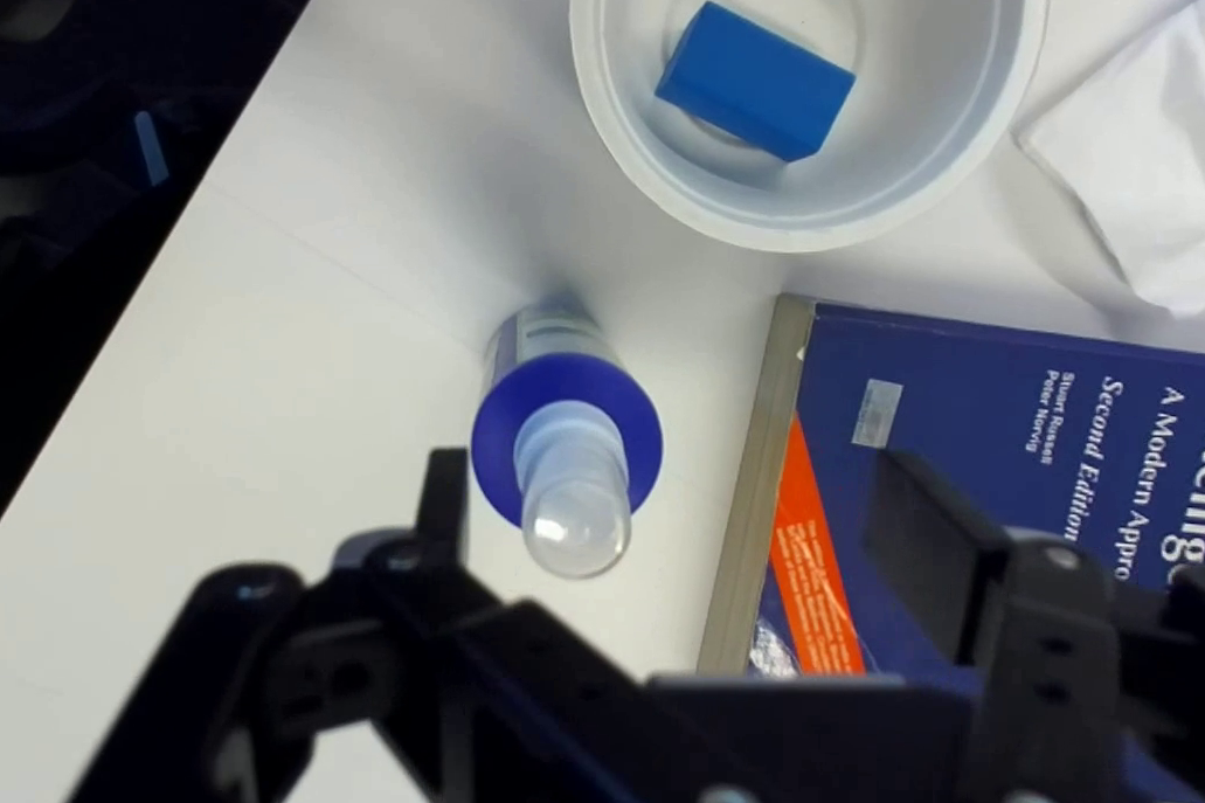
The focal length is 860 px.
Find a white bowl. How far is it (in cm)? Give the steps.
Pixel: (795, 229)
Edges: (587, 110), (1016, 110)
Size in the image = 1016 − 587 = 429 px
Actual size ≈ 14.7 cm
Distance = focal length × actual size / size in the image = 860 × 14.7 / 429 = 29.5 cm
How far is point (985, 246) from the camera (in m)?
0.359
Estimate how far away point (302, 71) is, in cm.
35.0
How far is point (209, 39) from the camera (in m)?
1.145
